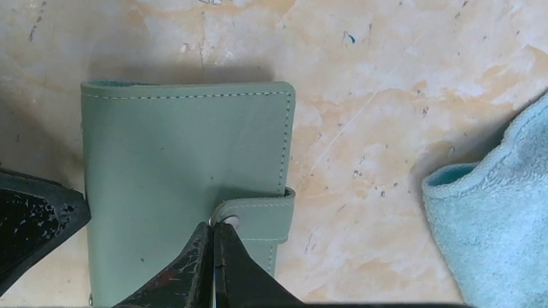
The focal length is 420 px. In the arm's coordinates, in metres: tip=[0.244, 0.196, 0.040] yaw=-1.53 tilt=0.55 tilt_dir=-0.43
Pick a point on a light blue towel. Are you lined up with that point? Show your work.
Light blue towel: at (531, 208)
Going straight down, the gripper lands at: (200, 197)
Offset right in the image: about 0.156 m
Offset up in the image: about -0.014 m
Image right, in the arm's axes = (cos(yaw), sin(yaw)) = (cos(-1.53), sin(-1.53)) = (0.041, -0.999)
Image up, in the arm's axes = (-sin(yaw), cos(yaw)) = (0.999, 0.041)
Move = offset right * image right + offset up * image up = 0.156 * (0.041, -0.999) + (-0.014) * (0.999, 0.041) = (-0.008, -0.156) m
Target = tip + move = (0.244, 0.196) + (-0.008, -0.156) = (0.236, 0.040) m
Distance to move = sqrt((-0.008)^2 + (-0.156)^2) = 0.156 m
Lined up (within 0.02 m)? 0.156 >= 0.02, so no
